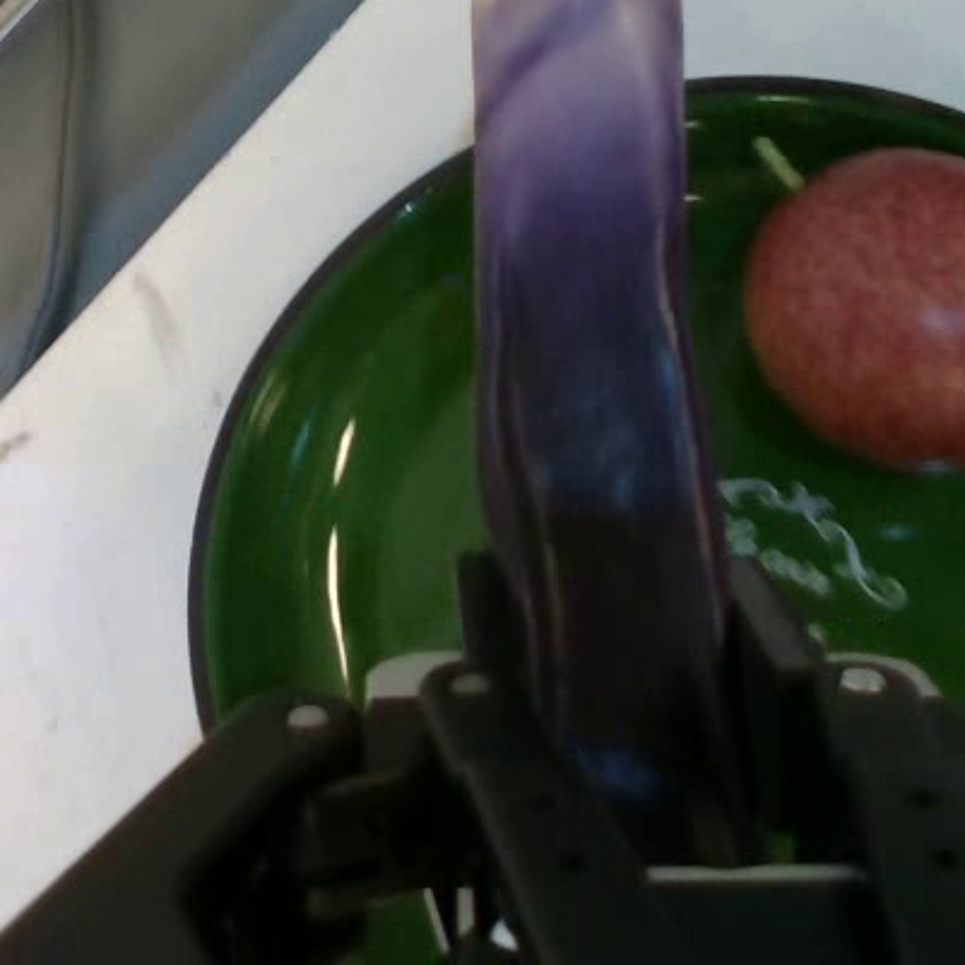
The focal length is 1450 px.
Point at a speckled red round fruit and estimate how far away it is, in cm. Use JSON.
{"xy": [915, 309], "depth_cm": 26.8}
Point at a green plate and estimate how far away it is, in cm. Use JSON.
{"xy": [338, 513], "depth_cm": 34.1}
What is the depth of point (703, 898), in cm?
10.6
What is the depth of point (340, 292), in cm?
34.1
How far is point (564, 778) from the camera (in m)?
0.115
